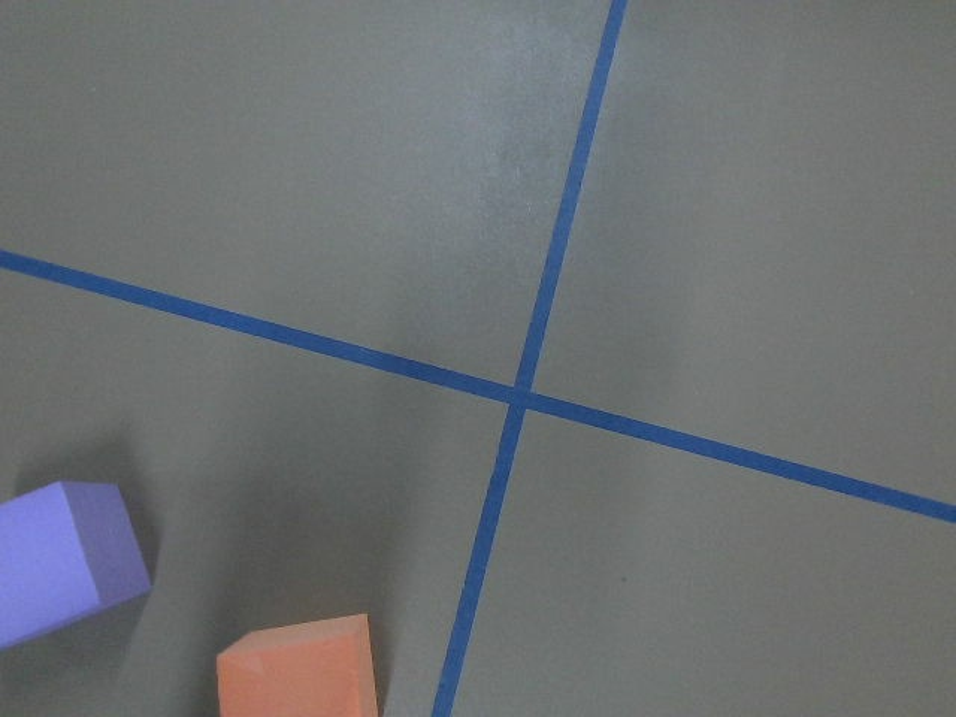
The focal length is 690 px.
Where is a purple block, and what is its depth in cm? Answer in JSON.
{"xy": [70, 559], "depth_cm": 31.4}
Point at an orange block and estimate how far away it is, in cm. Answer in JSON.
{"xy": [309, 668], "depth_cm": 30.9}
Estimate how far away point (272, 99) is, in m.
0.426
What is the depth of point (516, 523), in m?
0.387
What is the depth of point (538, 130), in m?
0.433
